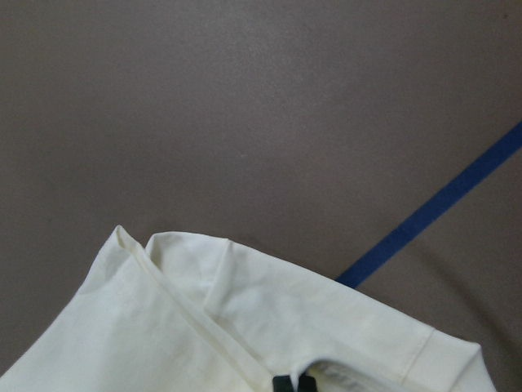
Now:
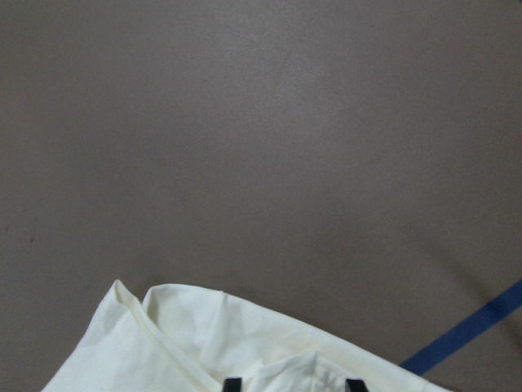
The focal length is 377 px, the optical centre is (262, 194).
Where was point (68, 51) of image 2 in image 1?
out of view
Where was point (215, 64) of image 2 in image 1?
out of view
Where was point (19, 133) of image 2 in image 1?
out of view
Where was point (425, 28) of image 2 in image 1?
out of view
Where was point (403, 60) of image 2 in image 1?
out of view
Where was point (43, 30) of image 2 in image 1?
out of view
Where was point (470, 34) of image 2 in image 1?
out of view
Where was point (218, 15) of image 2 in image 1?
out of view
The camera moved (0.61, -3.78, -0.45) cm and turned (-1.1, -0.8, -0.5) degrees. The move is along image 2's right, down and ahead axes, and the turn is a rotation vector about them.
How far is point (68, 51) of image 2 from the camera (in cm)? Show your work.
In image 1: out of view, so can't triangulate
Estimated depth ≈ 26.7 cm
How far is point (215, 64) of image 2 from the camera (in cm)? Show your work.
In image 1: out of view, so can't triangulate
Estimated depth ≈ 24.4 cm
